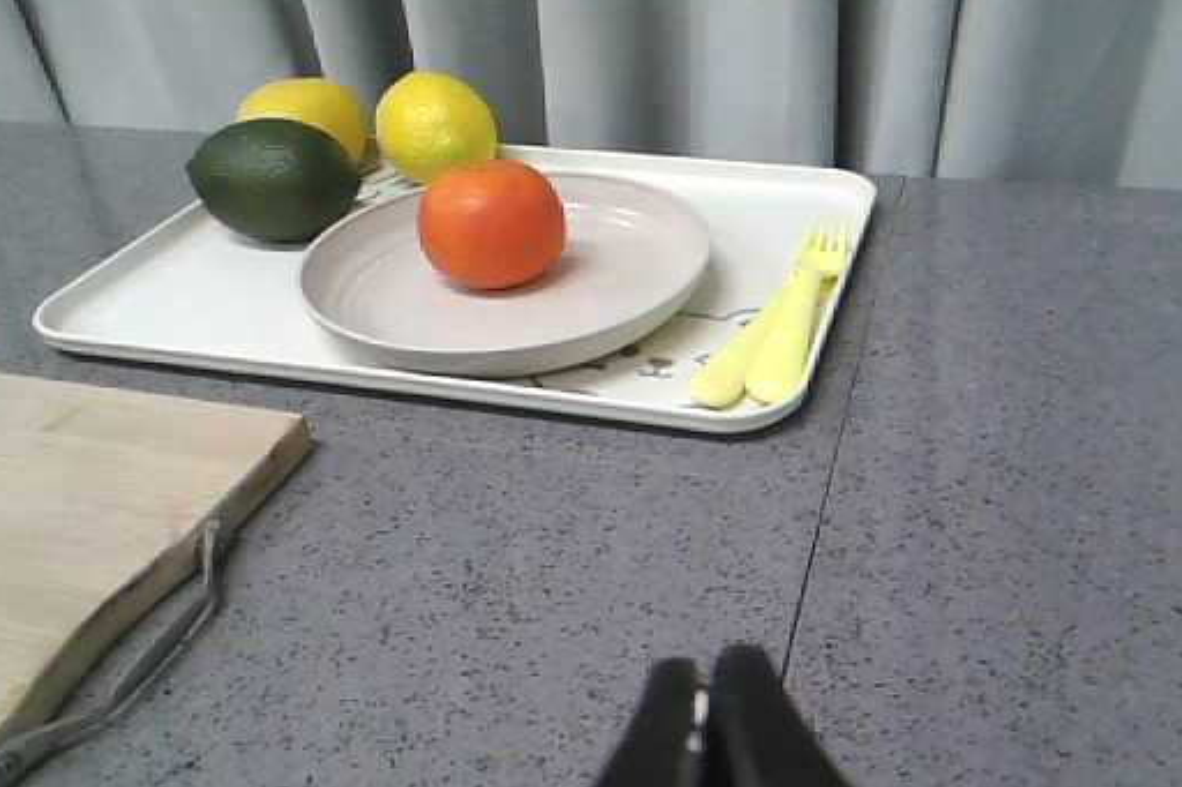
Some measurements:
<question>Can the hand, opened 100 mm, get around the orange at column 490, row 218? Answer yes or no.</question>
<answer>yes</answer>
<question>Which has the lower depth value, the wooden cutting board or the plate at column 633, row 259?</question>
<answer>It looks like the wooden cutting board is nearer.</answer>
